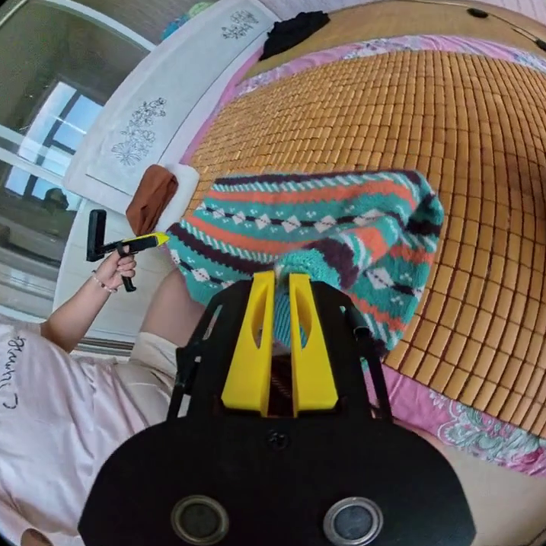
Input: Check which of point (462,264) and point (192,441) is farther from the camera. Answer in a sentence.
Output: That would be point (462,264).
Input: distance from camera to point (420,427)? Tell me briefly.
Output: Somewhere near 24.2 cm.
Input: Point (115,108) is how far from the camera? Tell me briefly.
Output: Maybe 81.7 cm.
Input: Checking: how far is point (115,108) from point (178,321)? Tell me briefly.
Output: Straight line: 129.2 cm.
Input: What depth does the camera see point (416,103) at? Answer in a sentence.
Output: It's 34.6 cm away.
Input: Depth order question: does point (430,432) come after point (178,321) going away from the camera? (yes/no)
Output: no
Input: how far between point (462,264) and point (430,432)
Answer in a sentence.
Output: My estimate is 27.5 cm.
